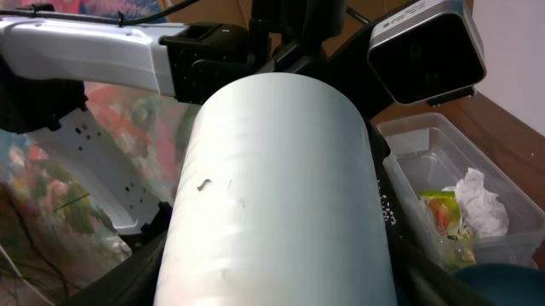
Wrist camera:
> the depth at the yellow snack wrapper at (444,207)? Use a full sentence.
The yellow snack wrapper at (444,207) is at a depth of 0.444 meters.
